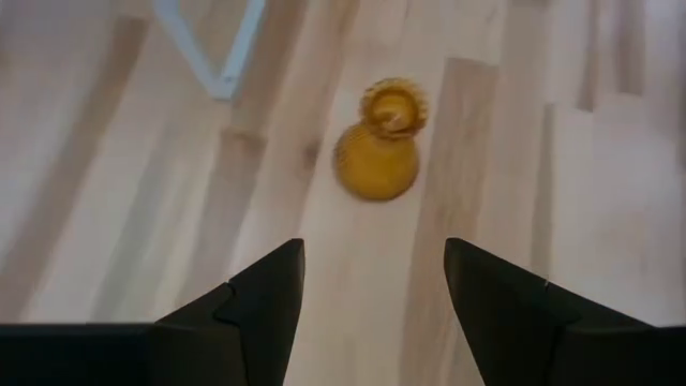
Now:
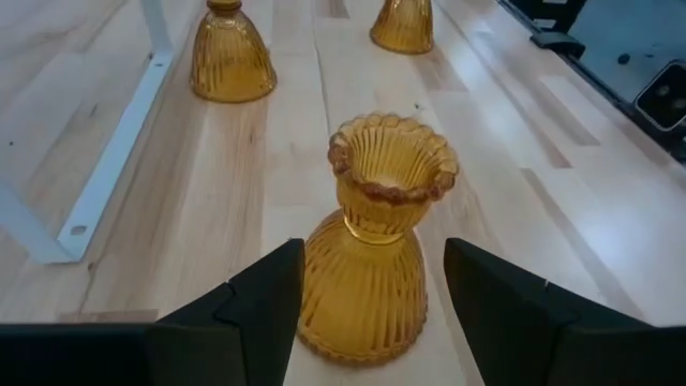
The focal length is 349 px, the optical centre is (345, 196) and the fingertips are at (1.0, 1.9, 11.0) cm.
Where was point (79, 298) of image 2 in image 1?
[229, 123]
